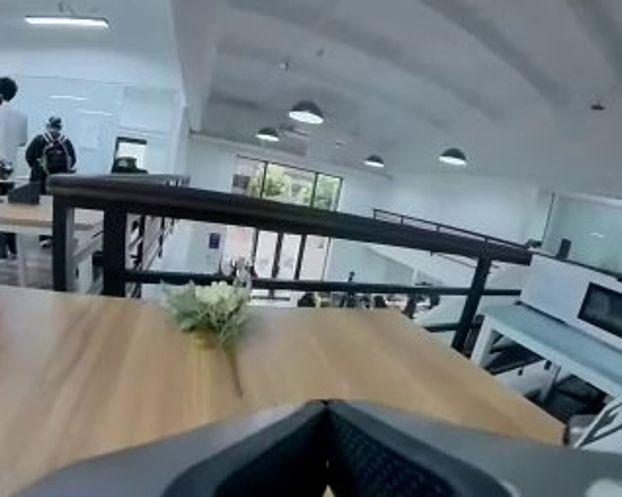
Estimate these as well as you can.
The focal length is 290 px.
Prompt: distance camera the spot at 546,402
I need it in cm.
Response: 163.5 cm.

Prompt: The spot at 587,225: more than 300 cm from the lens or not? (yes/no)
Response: Yes.

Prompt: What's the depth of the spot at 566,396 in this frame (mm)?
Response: 1632 mm.

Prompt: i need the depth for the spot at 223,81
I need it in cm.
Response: 625.3 cm.

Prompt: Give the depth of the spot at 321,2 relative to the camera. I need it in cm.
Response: 333.6 cm.

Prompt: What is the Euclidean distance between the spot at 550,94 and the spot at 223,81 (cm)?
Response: 667.2 cm.

